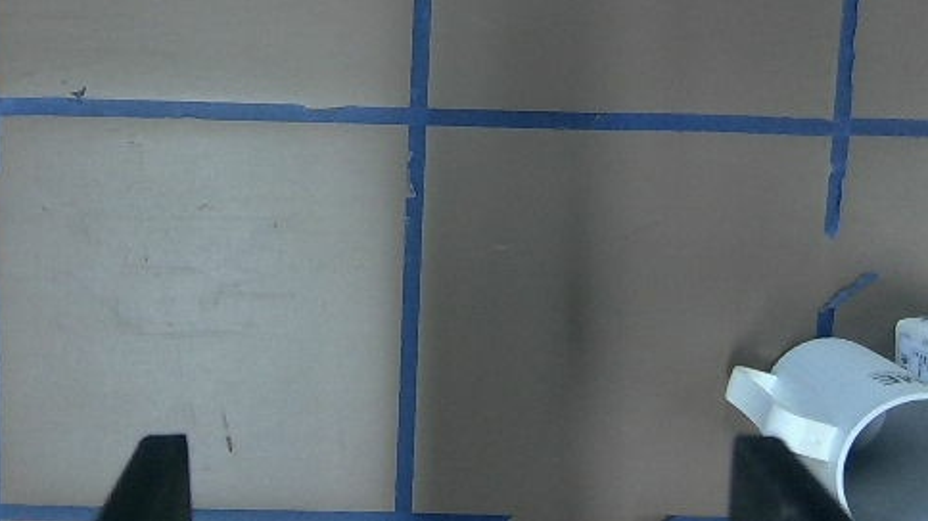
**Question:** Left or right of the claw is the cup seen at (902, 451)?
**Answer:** right

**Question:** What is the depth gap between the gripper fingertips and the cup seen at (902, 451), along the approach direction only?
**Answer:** 31.5 cm

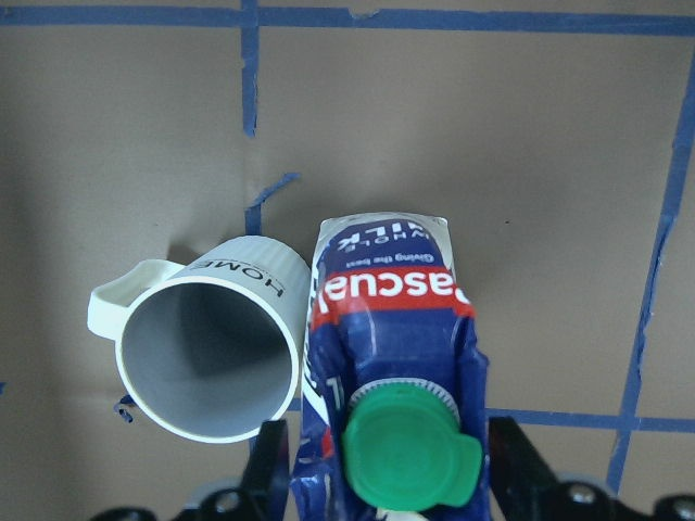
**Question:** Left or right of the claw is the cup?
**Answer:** left

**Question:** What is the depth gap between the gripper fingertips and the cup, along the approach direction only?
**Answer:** 14.8 cm

